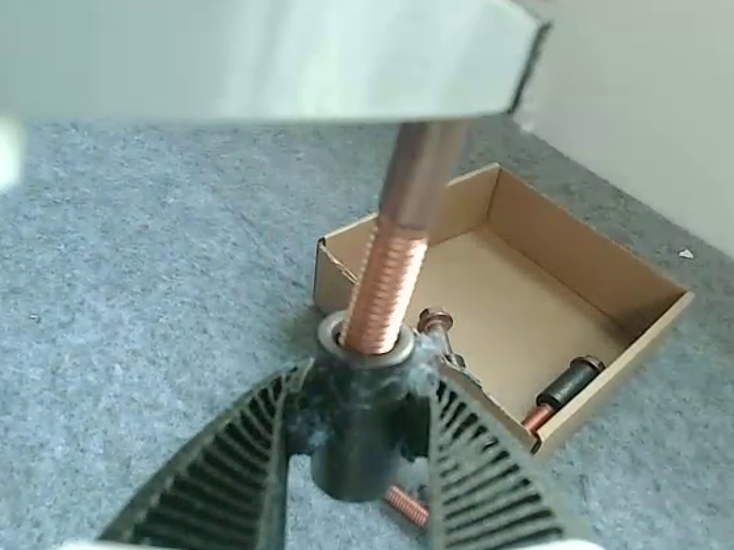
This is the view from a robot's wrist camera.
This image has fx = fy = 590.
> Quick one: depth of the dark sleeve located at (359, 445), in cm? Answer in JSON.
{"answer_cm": 10.4}
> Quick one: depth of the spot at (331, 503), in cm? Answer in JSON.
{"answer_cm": 26.5}
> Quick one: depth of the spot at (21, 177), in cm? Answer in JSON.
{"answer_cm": 40.2}
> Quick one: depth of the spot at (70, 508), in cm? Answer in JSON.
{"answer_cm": 25.0}
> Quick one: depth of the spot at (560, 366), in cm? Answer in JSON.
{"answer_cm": 33.9}
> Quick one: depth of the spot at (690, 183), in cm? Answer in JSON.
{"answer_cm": 44.8}
